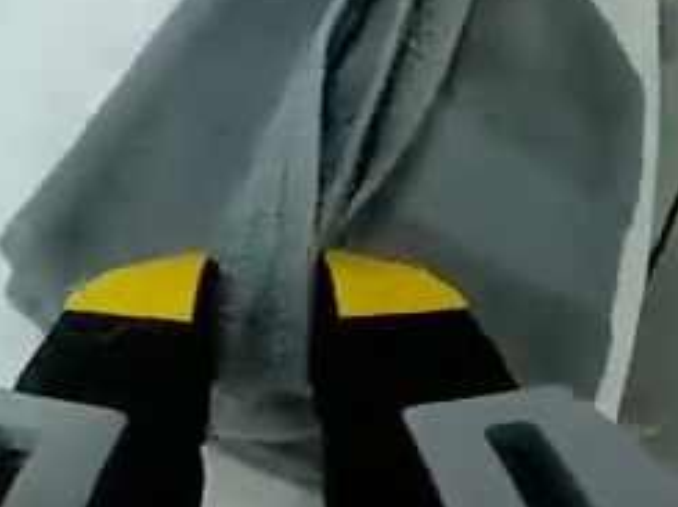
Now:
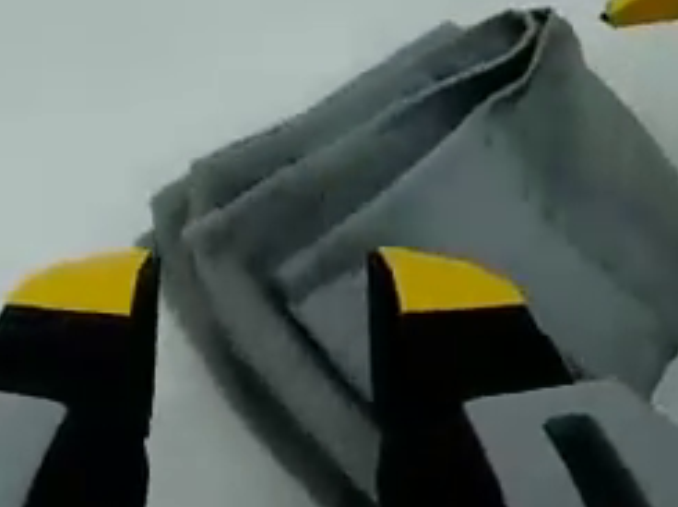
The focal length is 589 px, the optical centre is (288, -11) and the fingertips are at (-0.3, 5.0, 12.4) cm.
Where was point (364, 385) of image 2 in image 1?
[306, 380]
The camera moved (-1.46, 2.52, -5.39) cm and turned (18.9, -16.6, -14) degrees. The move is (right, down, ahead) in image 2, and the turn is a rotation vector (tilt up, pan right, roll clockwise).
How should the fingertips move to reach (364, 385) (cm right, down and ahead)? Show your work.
In image 1: (306, 380)
Lens distortion: large, but it mostly cancels out here
With the camera's turn undone = (306, 380) rotated by (-18.9, 16.6, 14) degrees = (355, 791)
Shift in y = 791 - 385 = 406 px
Pixels from centre = 791 - (-11) = 802 px
Depth = (focal length · move down - pixels from centre · move ahead) / shift = (589 · 2.52 - 802 · (-5.39)) / 406 = (1484.28 - (-4322.78)) / 406 = 5807.06 / 406 = 14.3 cm
Right of the camera ≈ 2.2 cm
Down from the camera ≈ 11.6 cm
Offset = (right, down, depth) - fingertips = (2.2, 11.6, 14.3) - (-0.3, 5.0, 12.4) = (2.5, 6.6, 1.9) cm
If I closed now, would that point be between the fingertips? no
